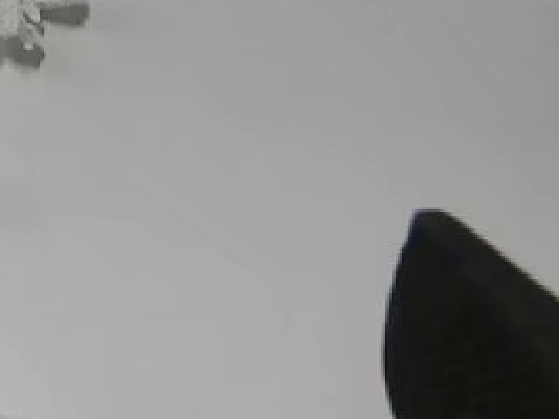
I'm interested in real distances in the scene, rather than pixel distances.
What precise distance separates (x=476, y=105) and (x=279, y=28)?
83mm

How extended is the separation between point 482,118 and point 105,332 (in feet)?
0.559

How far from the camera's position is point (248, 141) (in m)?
0.389

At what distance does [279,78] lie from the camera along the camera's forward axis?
0.406m

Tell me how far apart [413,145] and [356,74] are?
0.124ft

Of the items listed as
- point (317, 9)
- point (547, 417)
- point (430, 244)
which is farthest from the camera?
point (317, 9)

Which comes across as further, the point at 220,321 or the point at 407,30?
the point at 407,30

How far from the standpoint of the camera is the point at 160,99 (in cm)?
39.3

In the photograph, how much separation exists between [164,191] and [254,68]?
6.9 centimetres

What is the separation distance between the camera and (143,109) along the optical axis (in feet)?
1.275

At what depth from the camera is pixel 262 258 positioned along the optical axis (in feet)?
1.196

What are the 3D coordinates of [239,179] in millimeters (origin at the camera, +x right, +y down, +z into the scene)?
(-14, -11, 379)

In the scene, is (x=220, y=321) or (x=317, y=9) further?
(x=317, y=9)

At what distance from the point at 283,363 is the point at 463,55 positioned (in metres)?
0.157

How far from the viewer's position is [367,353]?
0.353 meters

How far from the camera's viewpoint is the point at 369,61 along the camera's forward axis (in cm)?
41.7

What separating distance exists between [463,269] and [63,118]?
294 mm

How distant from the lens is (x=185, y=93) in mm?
396

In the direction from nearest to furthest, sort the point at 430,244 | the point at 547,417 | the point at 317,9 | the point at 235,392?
the point at 547,417, the point at 430,244, the point at 235,392, the point at 317,9

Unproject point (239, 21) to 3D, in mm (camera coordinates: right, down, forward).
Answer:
(-16, -77, 418)

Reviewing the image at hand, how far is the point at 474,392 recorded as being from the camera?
104mm

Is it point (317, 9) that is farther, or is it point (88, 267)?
point (317, 9)

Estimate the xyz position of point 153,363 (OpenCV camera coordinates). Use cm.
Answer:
(-4.1, 5.0, 33.8)
